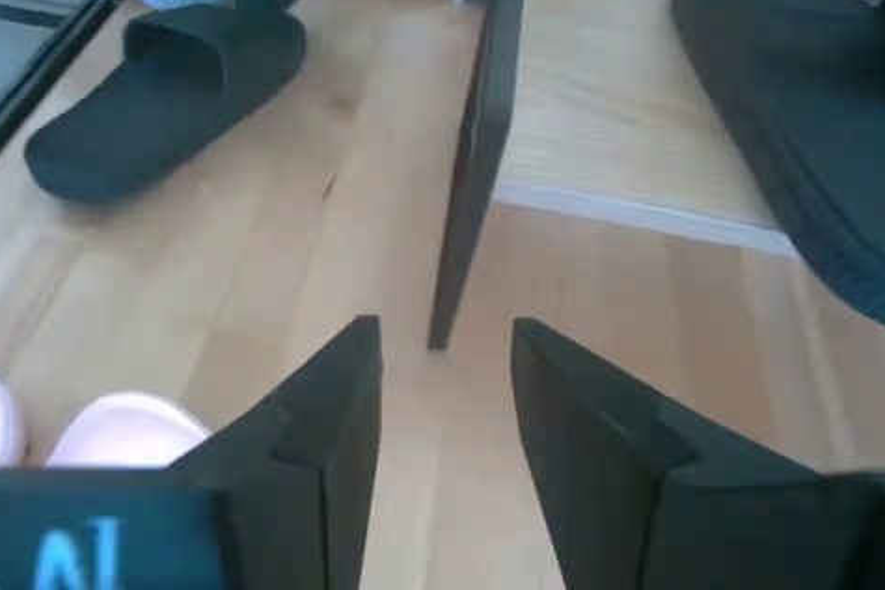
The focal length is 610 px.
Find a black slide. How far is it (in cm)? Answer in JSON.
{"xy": [213, 58], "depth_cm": 45.8}
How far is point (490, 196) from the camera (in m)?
0.24
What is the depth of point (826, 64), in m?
0.26
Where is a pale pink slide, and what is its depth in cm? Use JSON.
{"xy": [133, 430], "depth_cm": 28.5}
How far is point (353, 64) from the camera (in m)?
0.52
